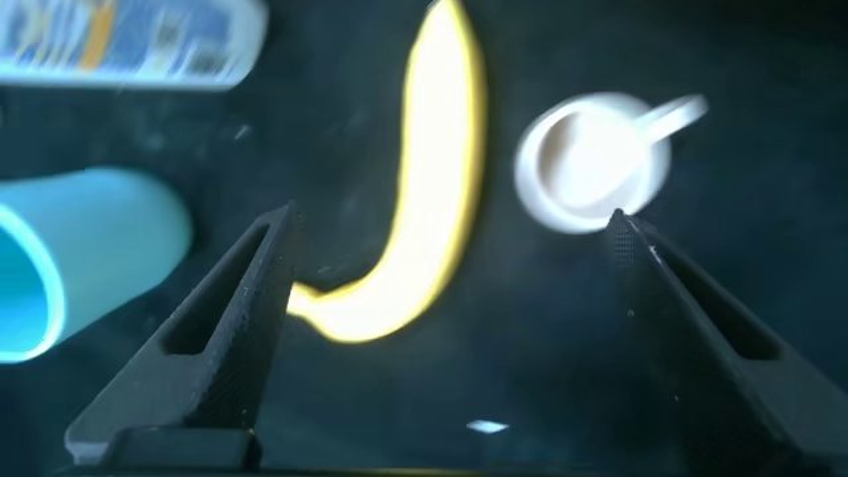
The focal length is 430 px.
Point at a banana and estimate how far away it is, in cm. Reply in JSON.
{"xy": [418, 211], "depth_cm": 20.4}
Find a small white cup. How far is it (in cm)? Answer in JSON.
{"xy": [591, 158], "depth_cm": 20.5}
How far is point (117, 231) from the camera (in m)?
0.201
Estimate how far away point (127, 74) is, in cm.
15.7
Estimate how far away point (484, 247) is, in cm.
23.5
